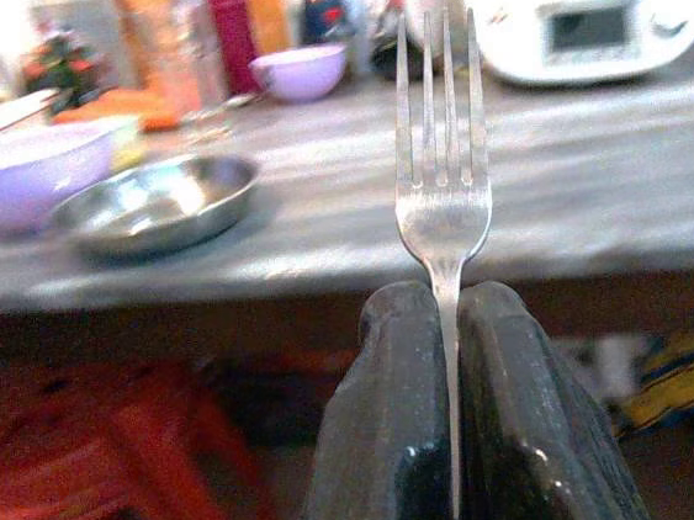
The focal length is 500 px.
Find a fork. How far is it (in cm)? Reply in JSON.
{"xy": [441, 208], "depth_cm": 11.9}
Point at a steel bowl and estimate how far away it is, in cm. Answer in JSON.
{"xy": [168, 205], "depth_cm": 41.8}
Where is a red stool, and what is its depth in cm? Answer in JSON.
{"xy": [100, 439], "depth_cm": 58.4}
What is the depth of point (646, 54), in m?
0.57
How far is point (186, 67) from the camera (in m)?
0.58
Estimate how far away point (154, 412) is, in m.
0.62
